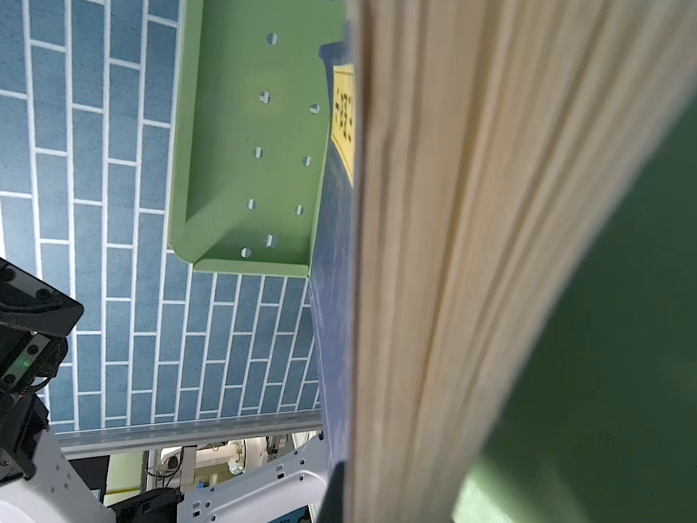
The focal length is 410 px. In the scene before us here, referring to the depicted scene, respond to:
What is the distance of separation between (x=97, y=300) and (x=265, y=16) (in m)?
0.61

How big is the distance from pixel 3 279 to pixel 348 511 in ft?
0.91

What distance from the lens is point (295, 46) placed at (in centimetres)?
24.0

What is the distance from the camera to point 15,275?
264 millimetres

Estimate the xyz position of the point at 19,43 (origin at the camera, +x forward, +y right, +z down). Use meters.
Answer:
(0.513, -0.393, -0.246)

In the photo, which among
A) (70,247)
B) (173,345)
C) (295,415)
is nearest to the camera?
(70,247)

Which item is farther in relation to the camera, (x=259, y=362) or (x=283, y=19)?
(x=259, y=362)

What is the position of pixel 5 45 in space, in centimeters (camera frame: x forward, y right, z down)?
(51.0, -40.7, -24.2)

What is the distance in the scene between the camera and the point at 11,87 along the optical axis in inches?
20.86

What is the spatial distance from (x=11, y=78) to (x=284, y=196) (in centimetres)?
48.3

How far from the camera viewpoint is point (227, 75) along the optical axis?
0.760 feet

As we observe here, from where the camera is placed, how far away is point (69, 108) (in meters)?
0.56

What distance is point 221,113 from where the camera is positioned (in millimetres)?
238

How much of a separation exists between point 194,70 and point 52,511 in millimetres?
381

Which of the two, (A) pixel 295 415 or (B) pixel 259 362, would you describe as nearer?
(B) pixel 259 362

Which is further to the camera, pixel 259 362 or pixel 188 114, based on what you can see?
pixel 259 362

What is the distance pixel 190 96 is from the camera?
22.3cm

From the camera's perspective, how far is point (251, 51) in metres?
0.23

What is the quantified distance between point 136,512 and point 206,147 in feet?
1.45

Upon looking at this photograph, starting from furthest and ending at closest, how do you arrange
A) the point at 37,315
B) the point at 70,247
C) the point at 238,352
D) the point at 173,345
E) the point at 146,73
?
the point at 238,352 → the point at 173,345 → the point at 70,247 → the point at 146,73 → the point at 37,315

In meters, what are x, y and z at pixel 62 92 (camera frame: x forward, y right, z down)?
(0.548, -0.366, -0.204)

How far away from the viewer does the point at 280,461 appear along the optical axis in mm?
554

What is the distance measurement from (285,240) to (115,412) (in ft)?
2.32
